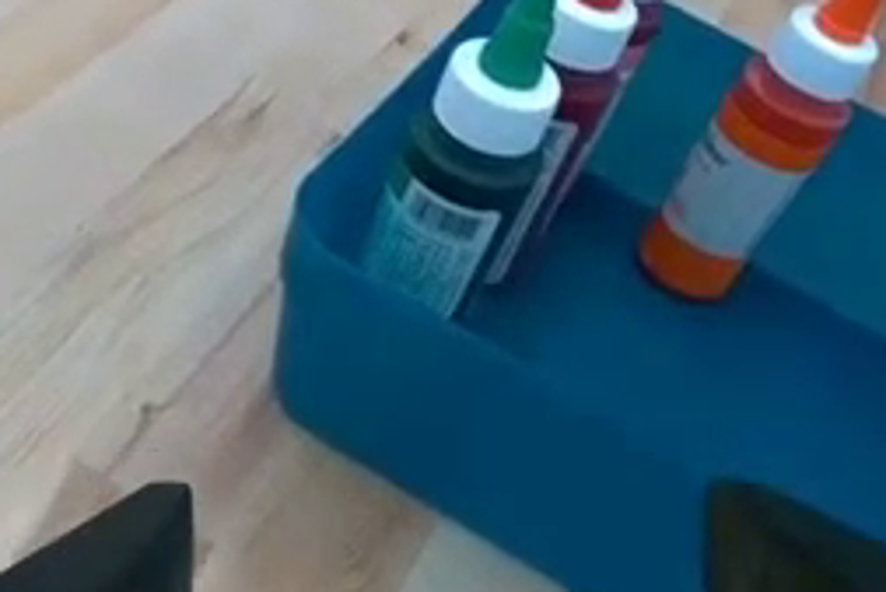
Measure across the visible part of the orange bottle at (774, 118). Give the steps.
Actual size ≈ 3.3 cm
Opposite edges: (734, 89), (825, 155)
Size in pixels = √((825 − 734)² + (155 − 89)²) = 112 px
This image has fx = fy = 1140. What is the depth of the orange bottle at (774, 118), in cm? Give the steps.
Depth = focal length × actual size / size in pixels = 1140 × 3.3 / 112 = 33.6 cm
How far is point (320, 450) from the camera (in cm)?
30.4
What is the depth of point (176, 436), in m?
0.294
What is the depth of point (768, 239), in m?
0.401
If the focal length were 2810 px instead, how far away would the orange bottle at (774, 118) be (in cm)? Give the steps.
Depth = focal length × actual size / size in pixels = 2810 × 3.3 / 112 = 82.8 cm
